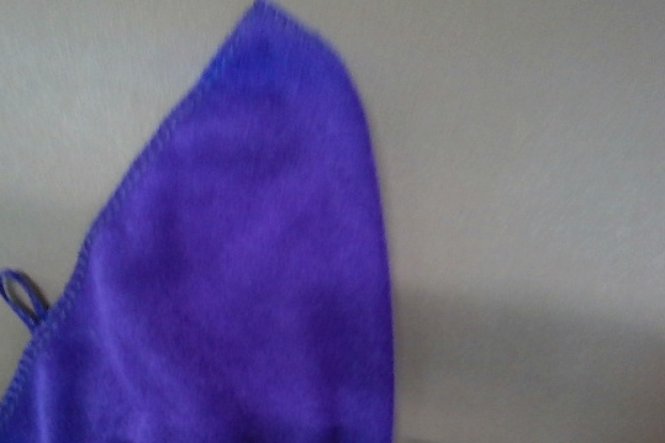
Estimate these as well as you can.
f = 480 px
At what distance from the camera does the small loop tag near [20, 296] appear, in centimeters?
17.1

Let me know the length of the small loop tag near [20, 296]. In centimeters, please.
2.2

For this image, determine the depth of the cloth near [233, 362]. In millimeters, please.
161

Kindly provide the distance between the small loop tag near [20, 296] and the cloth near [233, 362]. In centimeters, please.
8.2

